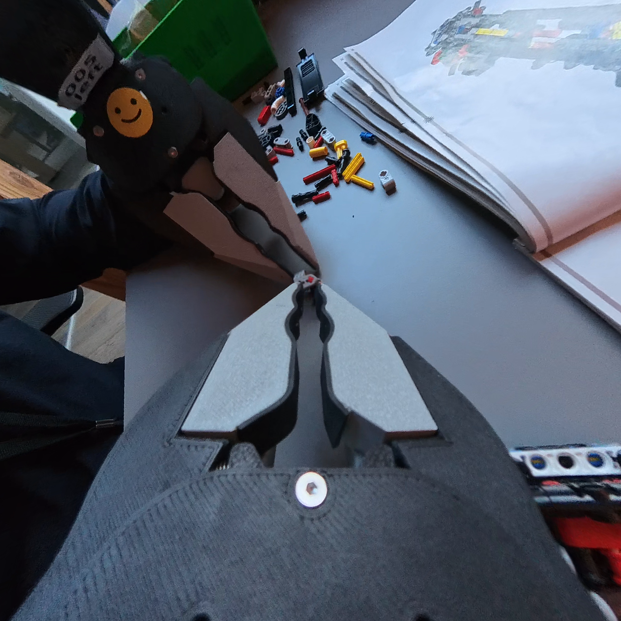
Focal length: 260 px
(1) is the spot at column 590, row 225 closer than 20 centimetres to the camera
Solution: yep
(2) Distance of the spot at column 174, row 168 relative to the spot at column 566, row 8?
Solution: I get 25.5 centimetres.
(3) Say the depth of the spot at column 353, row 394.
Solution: I'd say 7.3 centimetres.
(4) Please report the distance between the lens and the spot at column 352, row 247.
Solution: 19.0 centimetres.
